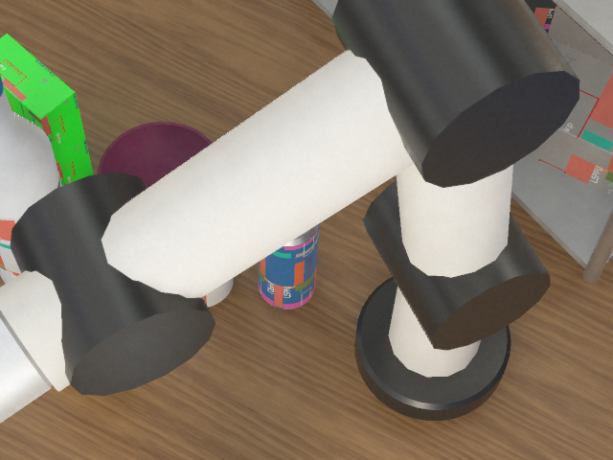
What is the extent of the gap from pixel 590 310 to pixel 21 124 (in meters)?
0.545

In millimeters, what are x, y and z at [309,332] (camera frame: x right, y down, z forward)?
(3, 93, 1262)

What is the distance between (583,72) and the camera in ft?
4.309

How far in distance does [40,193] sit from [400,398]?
35.3 centimetres

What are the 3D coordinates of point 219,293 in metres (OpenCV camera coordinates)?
(-0.078, 0.058, 1.252)

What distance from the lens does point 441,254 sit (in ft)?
3.256

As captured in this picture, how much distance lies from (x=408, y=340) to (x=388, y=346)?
2.18 inches

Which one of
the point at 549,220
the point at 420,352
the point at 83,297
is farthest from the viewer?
the point at 549,220

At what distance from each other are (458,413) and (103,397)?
0.313 m

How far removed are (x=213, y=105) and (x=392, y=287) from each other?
0.276 m

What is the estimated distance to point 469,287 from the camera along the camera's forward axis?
1.018m

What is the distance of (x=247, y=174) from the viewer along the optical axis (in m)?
0.847

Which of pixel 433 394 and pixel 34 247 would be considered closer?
pixel 34 247

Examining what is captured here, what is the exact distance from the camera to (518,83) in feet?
2.485

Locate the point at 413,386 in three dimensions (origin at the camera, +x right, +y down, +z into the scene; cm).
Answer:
(9.3, 13.6, 120.2)

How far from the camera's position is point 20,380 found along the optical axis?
2.978 feet

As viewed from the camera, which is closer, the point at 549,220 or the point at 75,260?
the point at 75,260

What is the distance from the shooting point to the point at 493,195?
0.920m

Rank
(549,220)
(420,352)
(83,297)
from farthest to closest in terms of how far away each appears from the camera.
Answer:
(549,220) > (420,352) > (83,297)

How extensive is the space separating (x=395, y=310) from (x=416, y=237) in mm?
187

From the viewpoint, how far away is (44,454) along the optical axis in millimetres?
1202

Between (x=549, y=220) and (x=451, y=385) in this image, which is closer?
(x=451, y=385)

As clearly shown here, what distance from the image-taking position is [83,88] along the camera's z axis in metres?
1.380
